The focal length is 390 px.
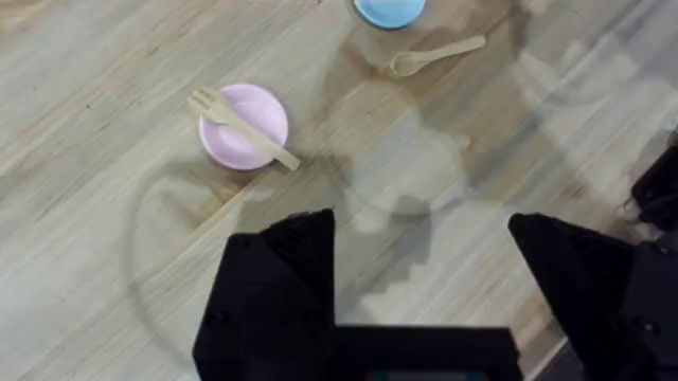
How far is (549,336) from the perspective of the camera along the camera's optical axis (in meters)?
0.425

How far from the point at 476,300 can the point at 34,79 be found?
46.3cm

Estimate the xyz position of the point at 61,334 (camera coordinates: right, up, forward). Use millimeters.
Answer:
(-233, -120, 328)

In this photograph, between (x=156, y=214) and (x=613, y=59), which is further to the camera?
(x=613, y=59)

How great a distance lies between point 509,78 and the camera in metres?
0.421

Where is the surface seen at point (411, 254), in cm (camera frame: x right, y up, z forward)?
(7.7, -6.2, 39.4)

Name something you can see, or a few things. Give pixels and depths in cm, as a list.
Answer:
- pink plate [261,109]: 36.0 cm

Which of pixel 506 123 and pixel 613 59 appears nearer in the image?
pixel 506 123

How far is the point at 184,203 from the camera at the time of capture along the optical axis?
351 millimetres

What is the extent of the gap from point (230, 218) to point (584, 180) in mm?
391

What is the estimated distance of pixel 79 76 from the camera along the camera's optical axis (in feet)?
1.102

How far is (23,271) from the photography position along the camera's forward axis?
324 mm

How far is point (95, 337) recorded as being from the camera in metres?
0.333

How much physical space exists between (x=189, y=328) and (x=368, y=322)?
168mm

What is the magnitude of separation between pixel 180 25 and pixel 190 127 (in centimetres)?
9.4

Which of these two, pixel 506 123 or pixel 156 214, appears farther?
pixel 506 123

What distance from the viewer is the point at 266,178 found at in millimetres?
367

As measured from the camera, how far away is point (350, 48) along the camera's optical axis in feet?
1.265
